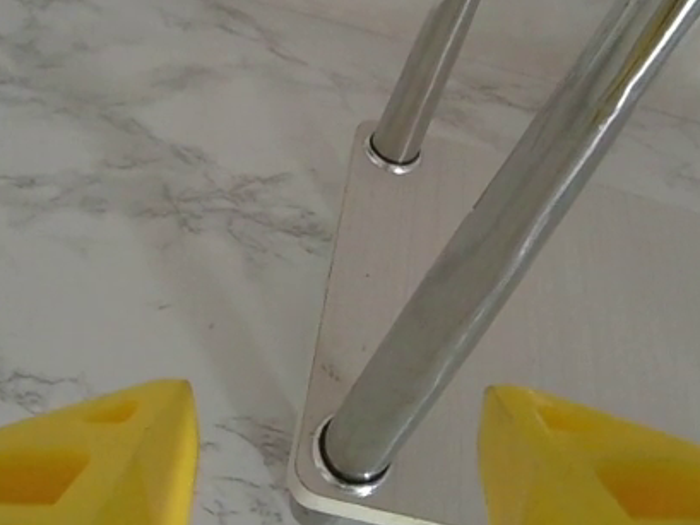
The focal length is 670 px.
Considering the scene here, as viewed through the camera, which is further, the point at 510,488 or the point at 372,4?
the point at 372,4

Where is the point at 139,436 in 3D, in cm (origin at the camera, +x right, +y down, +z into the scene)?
(-2.3, 1.9, 7.4)

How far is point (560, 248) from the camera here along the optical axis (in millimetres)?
336

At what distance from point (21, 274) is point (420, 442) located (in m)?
0.21

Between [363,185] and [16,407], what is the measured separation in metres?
0.18

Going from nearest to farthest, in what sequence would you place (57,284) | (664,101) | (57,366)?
(57,366) < (57,284) < (664,101)

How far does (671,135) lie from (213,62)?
1.196ft

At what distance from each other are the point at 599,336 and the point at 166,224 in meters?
0.23

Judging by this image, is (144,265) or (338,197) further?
(338,197)

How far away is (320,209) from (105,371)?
0.15 meters

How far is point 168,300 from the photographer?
338 millimetres

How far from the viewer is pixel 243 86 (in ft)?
1.45

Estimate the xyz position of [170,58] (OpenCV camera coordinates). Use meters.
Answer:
(-0.121, -0.137, 0.438)

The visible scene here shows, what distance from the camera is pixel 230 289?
0.35m

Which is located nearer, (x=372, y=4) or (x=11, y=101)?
(x=11, y=101)

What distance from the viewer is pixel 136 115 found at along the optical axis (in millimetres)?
402

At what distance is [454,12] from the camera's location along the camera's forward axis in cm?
27.0

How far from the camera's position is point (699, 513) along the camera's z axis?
6.8 centimetres

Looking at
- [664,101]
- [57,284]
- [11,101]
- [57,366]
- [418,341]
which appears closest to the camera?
[418,341]

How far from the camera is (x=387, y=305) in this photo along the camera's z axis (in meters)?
0.29

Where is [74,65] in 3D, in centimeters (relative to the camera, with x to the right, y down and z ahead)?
(-17.5, -12.5, 41.3)

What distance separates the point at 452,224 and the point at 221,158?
0.15 m

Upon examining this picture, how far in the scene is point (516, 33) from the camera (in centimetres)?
50.4
